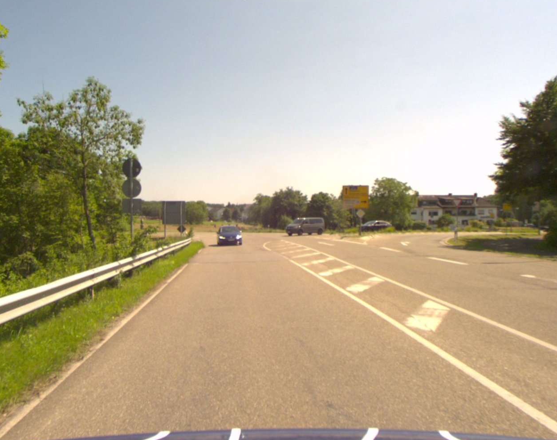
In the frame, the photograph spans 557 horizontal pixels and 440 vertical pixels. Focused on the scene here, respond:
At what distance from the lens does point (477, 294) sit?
9161 millimetres

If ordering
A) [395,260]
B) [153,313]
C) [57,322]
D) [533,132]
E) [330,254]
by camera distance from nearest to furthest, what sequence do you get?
[57,322]
[153,313]
[395,260]
[330,254]
[533,132]

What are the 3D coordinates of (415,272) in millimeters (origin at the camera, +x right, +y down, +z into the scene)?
(4111, 1647, 13046)

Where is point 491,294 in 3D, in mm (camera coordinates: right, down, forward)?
(4465, 1602, 9211)

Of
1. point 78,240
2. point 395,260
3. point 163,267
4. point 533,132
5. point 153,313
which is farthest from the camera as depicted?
point 533,132

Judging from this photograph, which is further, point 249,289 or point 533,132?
point 533,132

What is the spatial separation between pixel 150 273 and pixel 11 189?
9.68 metres

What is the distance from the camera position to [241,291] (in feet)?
32.4

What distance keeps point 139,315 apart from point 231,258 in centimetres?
1195

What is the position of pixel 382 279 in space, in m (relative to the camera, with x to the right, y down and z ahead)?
(2.80, 1.67, 11.66)

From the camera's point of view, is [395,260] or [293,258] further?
[293,258]

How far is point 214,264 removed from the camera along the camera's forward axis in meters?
16.5

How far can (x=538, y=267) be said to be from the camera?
1440 cm

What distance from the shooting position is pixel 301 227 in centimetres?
4549

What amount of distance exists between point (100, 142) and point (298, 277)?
1366 centimetres

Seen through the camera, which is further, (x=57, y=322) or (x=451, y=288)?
(x=451, y=288)

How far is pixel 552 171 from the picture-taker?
26.7 metres

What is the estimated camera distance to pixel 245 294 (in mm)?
9358

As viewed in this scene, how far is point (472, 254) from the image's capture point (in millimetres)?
20591

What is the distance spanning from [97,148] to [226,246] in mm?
11969

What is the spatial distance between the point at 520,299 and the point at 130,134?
17298 mm

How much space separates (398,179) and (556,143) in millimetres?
58241

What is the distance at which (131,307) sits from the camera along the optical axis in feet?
24.6
